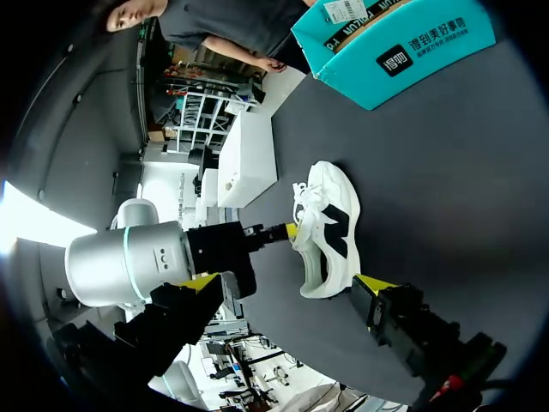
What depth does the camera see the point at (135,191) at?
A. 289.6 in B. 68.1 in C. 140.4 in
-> C
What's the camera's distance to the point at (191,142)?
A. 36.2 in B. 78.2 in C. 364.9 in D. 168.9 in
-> D
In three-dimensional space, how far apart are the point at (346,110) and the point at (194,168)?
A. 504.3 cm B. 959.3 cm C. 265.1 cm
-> A
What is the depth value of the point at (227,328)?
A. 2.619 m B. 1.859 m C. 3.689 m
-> B
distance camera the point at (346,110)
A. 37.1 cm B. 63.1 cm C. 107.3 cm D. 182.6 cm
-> A
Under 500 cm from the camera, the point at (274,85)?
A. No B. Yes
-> B
